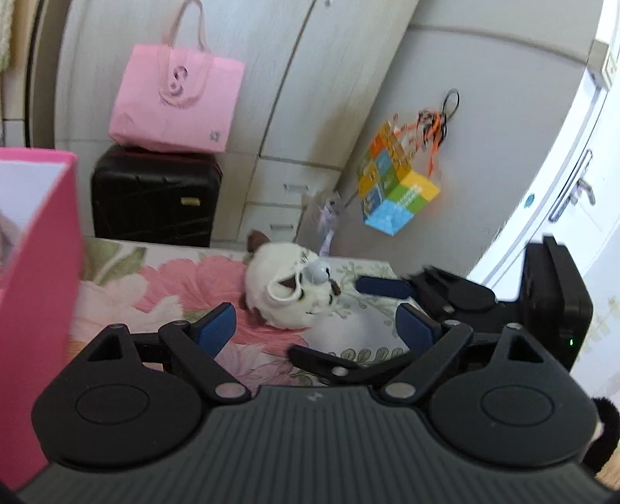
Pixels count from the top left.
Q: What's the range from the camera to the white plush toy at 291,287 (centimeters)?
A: That's 22.0 cm.
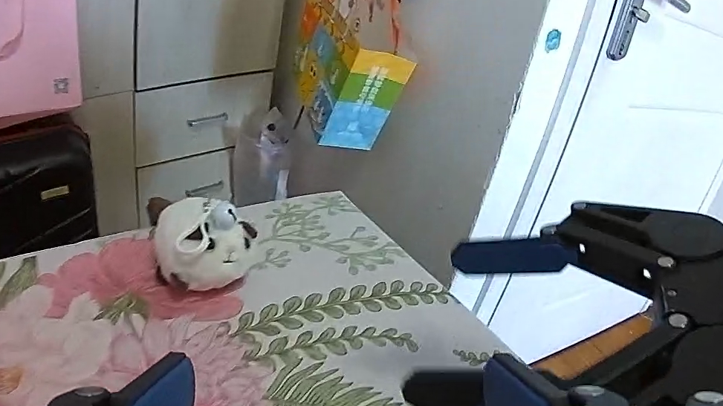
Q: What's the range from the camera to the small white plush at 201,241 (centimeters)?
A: That's 39.6 cm.
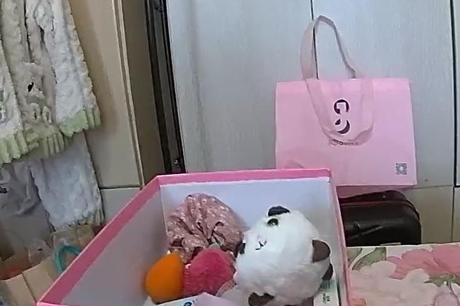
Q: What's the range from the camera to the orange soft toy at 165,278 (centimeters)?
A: That's 44.6 cm.
